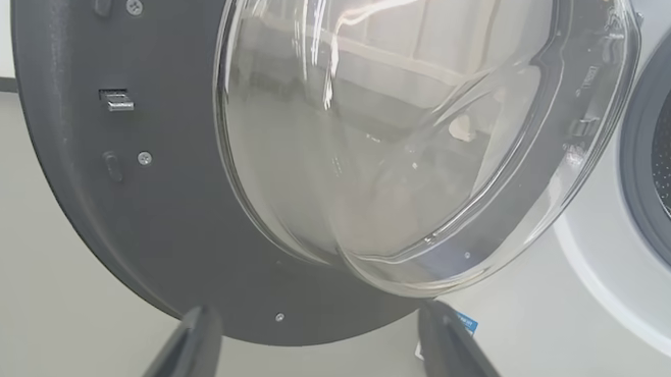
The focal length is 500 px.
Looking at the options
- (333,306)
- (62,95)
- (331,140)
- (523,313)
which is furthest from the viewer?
(523,313)

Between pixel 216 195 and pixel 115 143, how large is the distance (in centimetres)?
6.6

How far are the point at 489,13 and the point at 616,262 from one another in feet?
1.241

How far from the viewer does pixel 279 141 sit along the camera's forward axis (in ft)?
0.928

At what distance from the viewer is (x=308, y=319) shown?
39.9 centimetres

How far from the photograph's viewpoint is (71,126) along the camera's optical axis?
227 mm

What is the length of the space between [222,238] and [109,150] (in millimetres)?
90

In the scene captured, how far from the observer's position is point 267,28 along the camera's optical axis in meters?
0.256

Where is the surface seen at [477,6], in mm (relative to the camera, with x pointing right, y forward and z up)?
(83, 300, 106)

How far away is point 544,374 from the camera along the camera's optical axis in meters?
0.620

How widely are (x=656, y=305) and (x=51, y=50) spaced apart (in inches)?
23.77

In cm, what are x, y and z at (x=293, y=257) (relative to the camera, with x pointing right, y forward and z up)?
(-2.9, 34.4, -4.9)

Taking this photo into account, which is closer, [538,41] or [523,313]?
[538,41]

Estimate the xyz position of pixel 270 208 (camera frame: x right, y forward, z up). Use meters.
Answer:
(-0.040, 0.307, -0.013)

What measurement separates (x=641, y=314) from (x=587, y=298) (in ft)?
0.195

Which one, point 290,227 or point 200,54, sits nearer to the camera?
point 200,54

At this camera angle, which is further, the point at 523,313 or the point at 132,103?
the point at 523,313

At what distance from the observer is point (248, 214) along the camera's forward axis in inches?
12.11

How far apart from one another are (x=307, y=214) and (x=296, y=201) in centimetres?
1.2

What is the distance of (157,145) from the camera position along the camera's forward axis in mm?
255

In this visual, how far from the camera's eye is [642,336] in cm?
53.8

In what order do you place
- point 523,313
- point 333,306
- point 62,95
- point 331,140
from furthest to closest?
point 523,313 > point 333,306 > point 331,140 > point 62,95

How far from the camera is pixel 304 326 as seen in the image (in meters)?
0.400
